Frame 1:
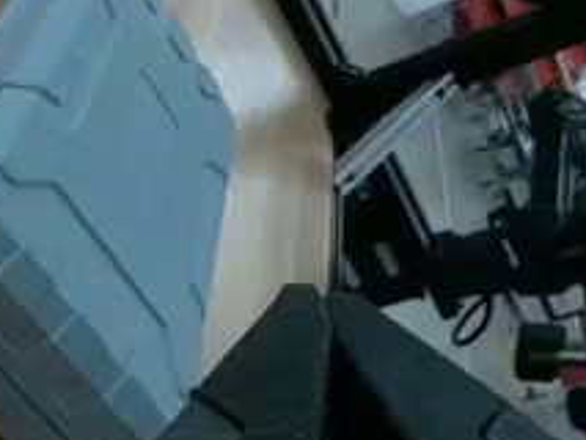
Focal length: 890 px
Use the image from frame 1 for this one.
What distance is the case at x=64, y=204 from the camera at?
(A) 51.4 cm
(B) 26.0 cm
(B)
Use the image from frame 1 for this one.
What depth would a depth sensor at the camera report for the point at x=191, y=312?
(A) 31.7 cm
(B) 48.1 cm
(A)
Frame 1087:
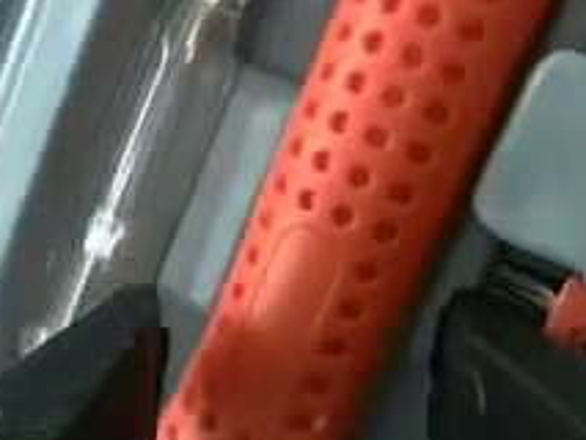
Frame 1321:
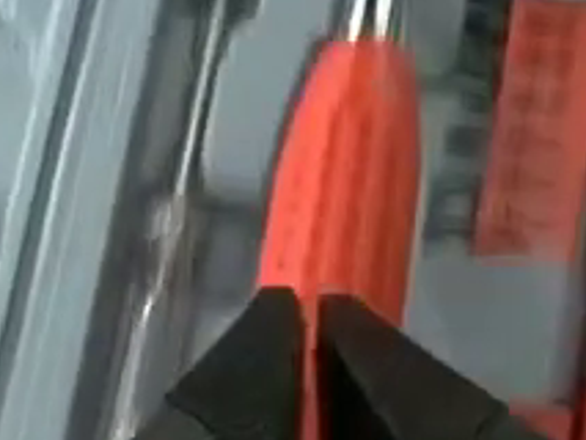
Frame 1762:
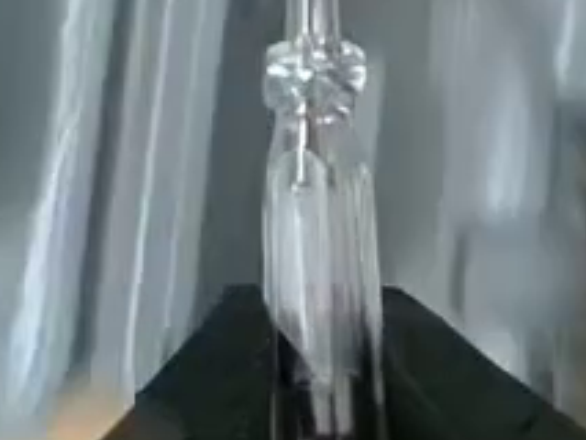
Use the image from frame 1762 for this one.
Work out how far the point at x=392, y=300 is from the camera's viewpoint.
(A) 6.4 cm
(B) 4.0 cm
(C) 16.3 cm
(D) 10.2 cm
(D)
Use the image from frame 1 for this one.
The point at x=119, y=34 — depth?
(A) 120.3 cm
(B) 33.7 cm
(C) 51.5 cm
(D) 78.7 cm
(B)
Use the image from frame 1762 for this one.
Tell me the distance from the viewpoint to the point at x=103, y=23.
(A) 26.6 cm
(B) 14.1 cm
(B)
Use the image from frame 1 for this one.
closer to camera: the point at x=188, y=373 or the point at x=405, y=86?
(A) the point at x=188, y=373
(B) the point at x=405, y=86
(A)
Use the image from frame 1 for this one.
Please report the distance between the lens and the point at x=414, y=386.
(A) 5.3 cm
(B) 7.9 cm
(B)
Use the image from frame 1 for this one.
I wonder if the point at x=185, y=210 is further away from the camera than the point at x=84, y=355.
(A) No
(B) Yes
(B)
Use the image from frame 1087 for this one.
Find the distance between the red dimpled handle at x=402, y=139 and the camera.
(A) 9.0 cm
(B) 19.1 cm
(A)
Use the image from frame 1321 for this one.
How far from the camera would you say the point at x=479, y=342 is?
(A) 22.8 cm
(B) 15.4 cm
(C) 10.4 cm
(B)
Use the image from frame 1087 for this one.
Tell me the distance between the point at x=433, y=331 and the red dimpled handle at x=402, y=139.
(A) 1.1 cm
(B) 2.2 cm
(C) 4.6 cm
(B)
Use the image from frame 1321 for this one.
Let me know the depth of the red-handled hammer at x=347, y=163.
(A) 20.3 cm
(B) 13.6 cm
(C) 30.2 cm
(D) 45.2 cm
(B)
